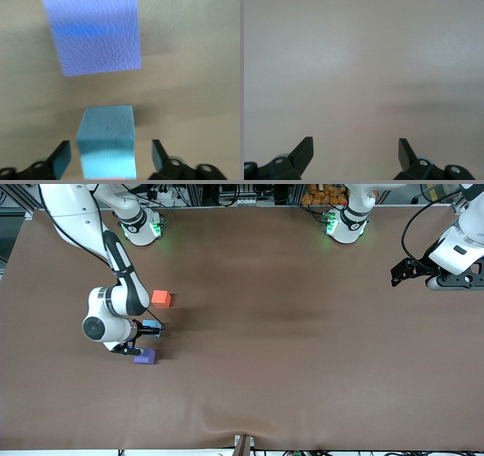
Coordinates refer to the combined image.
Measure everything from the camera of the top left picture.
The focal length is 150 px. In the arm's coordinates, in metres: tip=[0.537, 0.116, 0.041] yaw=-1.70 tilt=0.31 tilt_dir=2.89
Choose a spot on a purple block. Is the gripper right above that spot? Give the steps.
Purple block: pixel (95, 35)
Spot straight below the gripper: (111, 143)
Offset right in the image ≈ -0.005 m
Offset up in the image ≈ 0.115 m
Image right, in the arm's axes = (cos(yaw), sin(yaw)) = (cos(-1.70), sin(-1.70)) = (-0.129, -0.992)
Image up, in the arm's axes = (-sin(yaw), cos(yaw)) = (0.992, -0.129)
Move = offset right · image right + offset up · image up = -0.005 · (-0.129, -0.992) + 0.115 · (0.992, -0.129) = (0.115, -0.010) m
Goal = tip + move = (0.537, 0.116) + (0.115, -0.010) = (0.652, 0.106) m
Length of the move = √(0.115² + (-0.010)²) = 0.115 m
Lined up (within 0.02 m)? 0.115 ≥ 0.02, so no
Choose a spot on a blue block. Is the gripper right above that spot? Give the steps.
Blue block: pixel (107, 131)
Spot straight below the gripper: (111, 143)
Offset right in the image ≈ -0.002 m
Offset up in the image ≈ 0.026 m
Image right, in the arm's axes = (cos(yaw), sin(yaw)) = (cos(-1.70), sin(-1.70)) = (-0.129, -0.992)
Image up, in the arm's axes = (-sin(yaw), cos(yaw)) = (0.992, -0.129)
Move = offset right · image right + offset up · image up = -0.002 · (-0.129, -0.992) + 0.026 · (0.992, -0.129) = (0.026, -0.001) m
Goal = tip + move = (0.537, 0.116) + (0.026, -0.001) = (0.563, 0.115) m
Length of the move = √(0.026² + (-0.001)²) = 0.026 m
Lined up (within 0.02 m)? 0.026 ≥ 0.02, so no
